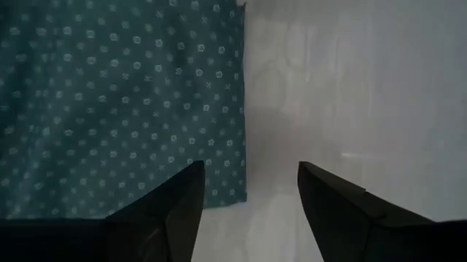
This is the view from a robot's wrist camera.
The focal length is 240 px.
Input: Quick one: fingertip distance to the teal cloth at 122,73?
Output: approx. 11 cm
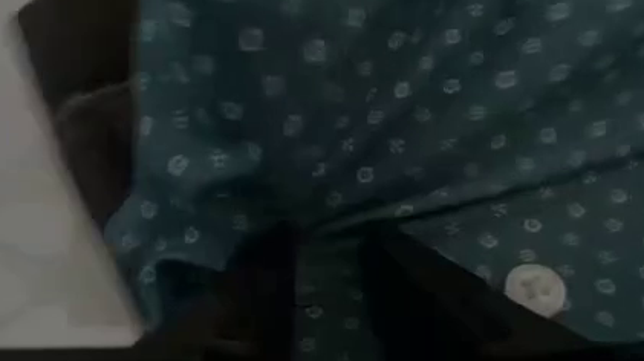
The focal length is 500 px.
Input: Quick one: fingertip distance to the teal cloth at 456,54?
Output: approx. 5 cm
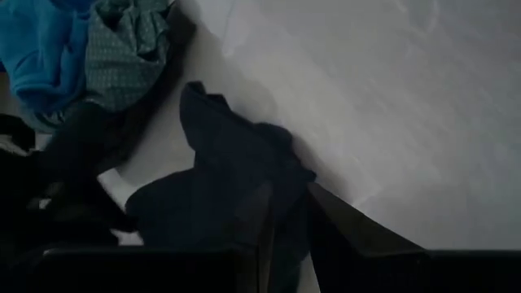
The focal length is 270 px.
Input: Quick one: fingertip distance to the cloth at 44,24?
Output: approx. 32 cm
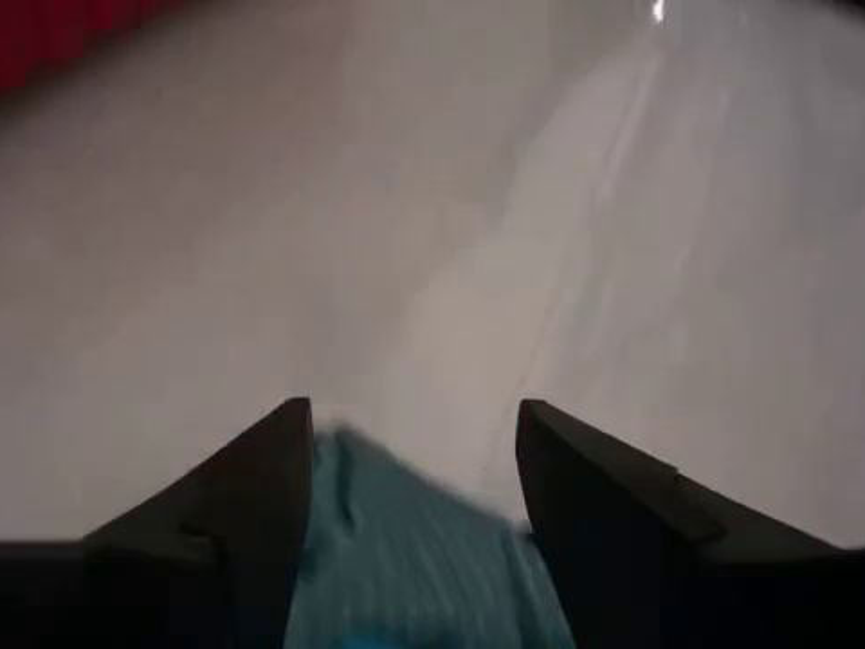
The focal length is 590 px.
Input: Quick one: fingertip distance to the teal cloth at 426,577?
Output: approx. 13 cm
